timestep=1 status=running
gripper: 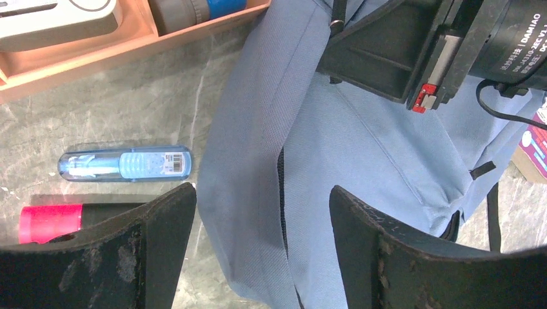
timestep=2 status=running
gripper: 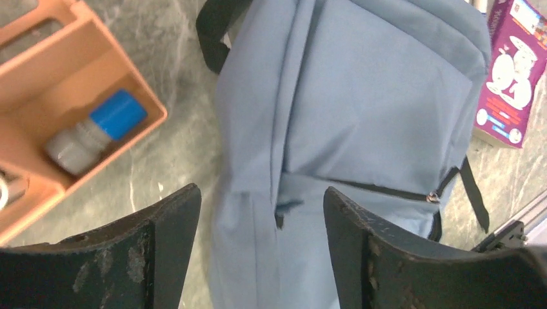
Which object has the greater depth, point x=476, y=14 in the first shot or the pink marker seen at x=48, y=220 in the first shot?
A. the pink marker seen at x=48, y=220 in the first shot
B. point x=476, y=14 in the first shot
A
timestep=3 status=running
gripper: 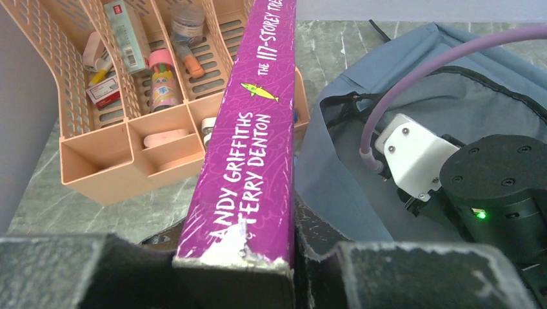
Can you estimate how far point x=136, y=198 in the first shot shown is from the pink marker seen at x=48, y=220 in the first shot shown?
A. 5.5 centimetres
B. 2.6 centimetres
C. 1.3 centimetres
A
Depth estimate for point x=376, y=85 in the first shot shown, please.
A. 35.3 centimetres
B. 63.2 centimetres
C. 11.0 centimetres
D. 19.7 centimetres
D
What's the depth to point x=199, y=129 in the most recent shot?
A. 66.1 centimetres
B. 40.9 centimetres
B
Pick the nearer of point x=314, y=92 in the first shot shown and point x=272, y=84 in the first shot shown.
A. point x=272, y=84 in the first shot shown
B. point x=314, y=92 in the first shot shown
A
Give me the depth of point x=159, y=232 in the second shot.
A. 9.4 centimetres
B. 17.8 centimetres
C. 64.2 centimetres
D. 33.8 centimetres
A
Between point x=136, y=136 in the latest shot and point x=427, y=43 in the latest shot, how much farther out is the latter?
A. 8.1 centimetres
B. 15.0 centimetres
A
